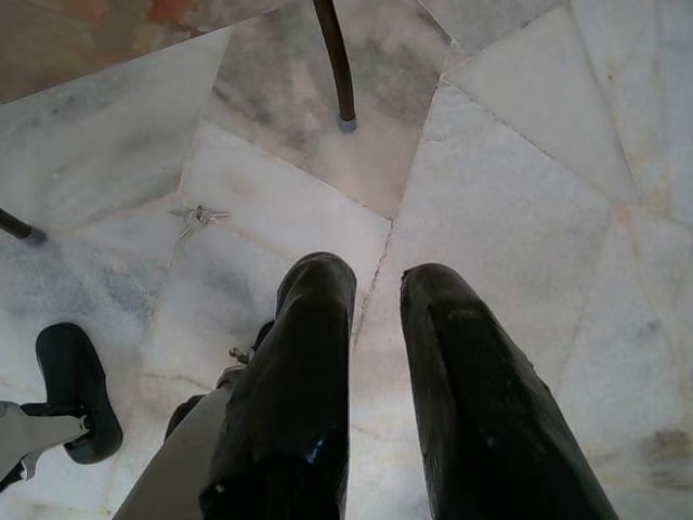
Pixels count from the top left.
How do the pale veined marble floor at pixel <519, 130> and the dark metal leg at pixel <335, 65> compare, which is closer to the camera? The dark metal leg.
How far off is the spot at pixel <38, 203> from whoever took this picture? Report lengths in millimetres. The spot at pixel <38, 203> sits about 633 millimetres away.
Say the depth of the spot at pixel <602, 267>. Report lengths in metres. About 0.696 metres.
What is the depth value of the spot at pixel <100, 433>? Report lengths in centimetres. Approximately 60.8 centimetres.
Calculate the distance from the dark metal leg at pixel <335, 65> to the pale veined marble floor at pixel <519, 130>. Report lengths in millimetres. I get 325 millimetres.
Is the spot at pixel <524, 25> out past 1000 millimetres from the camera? No
